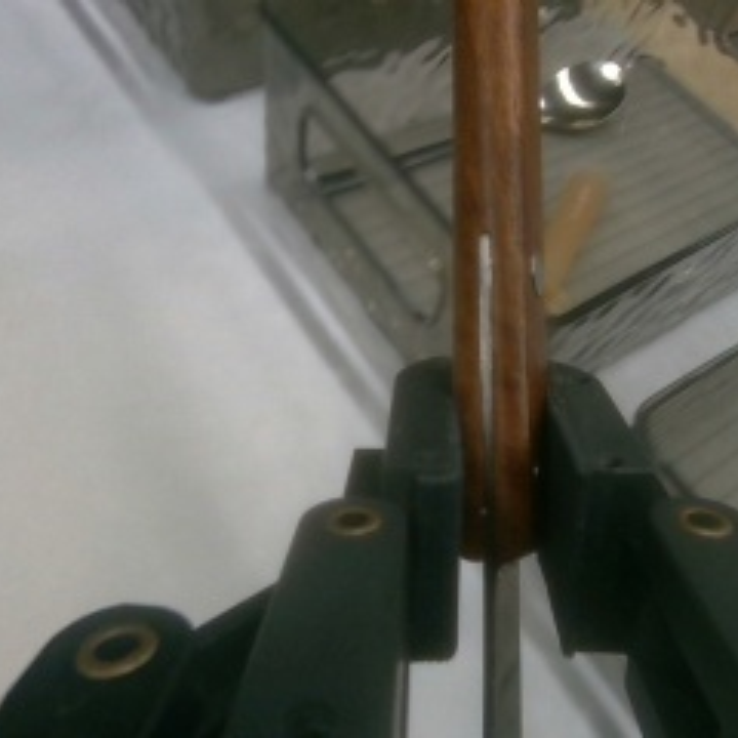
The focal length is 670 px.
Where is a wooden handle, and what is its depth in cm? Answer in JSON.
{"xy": [499, 327], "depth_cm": 9.0}
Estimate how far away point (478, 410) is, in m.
0.089
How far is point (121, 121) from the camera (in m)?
0.284
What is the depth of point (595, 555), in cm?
7.5
